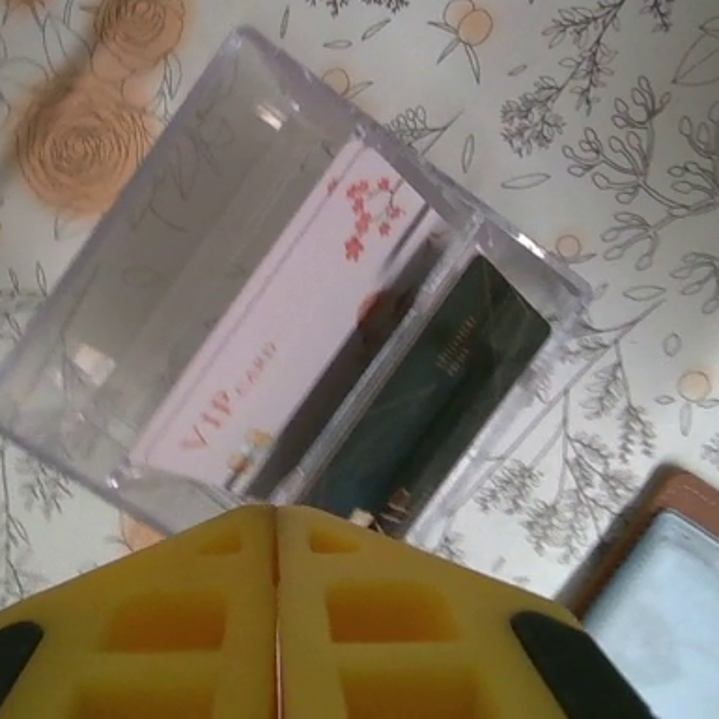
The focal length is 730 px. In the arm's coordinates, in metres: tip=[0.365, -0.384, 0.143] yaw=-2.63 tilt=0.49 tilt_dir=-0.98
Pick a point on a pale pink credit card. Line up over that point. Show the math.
Pale pink credit card: pixel (361, 223)
Where the gripper would land: (289, 425)
Offset right in the picture ≈ 0.018 m
Offset up in the picture ≈ 0.048 m
Picture right, in the arm's axes = (cos(yaw), sin(yaw)) = (cos(-2.63), sin(-2.63)) = (-0.872, -0.490)
Picture up, in the arm's axes = (-sin(yaw), cos(yaw)) = (0.490, -0.872)
Move = offset right × picture right + offset up × picture up = 0.018 × (-0.872, -0.490) + 0.048 × (0.490, -0.872) = (0.008, -0.051) m
Goal = tip + move = (0.365, -0.384) + (0.008, -0.051) = (0.373, -0.435) m
Distance to move = √(0.008² + (-0.051)²) = 0.052 m
Already lined up (within 0.02 m)? 0.052 ≥ 0.02, so no
